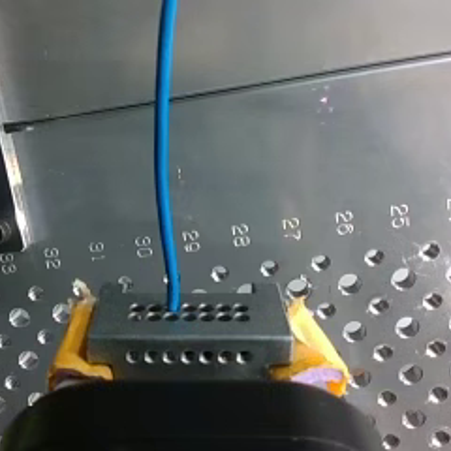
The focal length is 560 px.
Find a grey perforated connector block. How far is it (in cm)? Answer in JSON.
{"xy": [224, 339], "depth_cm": 10.9}
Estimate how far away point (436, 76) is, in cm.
20.1
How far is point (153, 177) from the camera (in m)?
0.22
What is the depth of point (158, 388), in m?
0.08
